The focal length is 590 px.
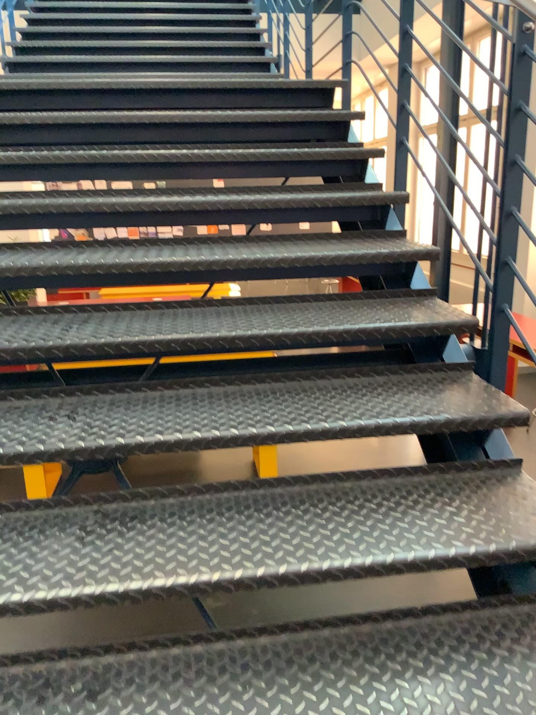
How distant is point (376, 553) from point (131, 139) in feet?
6.89

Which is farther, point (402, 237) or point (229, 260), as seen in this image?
point (402, 237)

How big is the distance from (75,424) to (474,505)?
0.98m

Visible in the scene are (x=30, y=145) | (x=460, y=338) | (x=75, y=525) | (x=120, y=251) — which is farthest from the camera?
(x=30, y=145)

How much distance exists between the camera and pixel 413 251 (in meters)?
2.03

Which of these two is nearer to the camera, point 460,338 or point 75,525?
point 75,525

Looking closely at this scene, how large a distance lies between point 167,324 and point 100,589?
793 mm

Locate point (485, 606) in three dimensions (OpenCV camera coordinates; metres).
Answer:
(0.47, 0.55, 1.27)

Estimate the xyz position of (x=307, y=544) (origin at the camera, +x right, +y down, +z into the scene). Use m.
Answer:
(0.08, 0.41, 1.25)

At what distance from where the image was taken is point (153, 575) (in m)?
1.16

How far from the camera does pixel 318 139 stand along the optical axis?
2754 millimetres

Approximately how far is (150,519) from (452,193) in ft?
4.63

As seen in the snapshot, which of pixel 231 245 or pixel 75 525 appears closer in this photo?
pixel 75 525

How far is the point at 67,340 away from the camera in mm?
1648

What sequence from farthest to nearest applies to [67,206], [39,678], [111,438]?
[67,206]
[111,438]
[39,678]

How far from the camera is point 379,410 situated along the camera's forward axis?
149cm

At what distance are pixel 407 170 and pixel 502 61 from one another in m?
0.75

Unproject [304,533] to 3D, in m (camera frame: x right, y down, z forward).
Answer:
(0.08, 0.40, 1.28)

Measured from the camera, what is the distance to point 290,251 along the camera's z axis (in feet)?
6.72

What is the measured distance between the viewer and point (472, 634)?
3.96 ft

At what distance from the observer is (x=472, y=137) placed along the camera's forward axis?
5.96 ft

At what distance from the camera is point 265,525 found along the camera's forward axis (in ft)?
4.33

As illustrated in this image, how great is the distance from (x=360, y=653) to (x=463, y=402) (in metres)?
0.68
